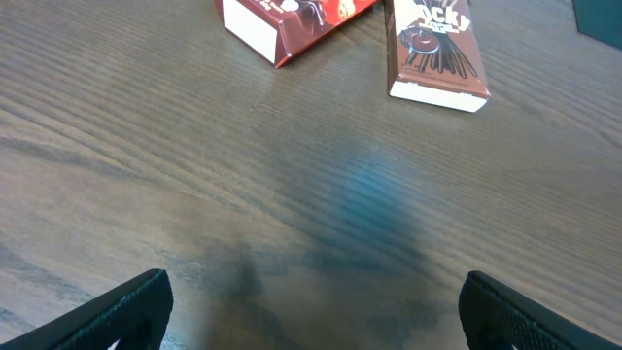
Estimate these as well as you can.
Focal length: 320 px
the brown snack box at (x=437, y=77) depth along approach from the fingertips	176 mm
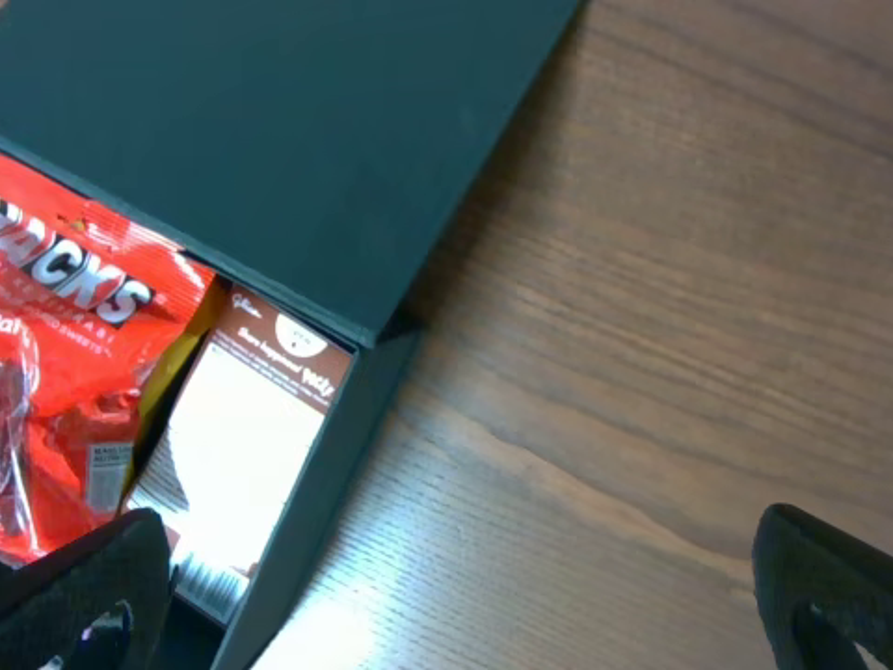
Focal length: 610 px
the snack bag at (x=75, y=291) depth along approach from the fingertips	143 mm
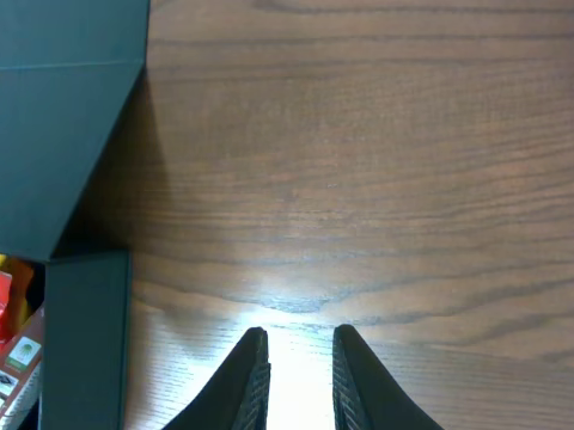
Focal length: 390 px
the brown snack carton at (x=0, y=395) depth along approach from the fingertips	115 mm
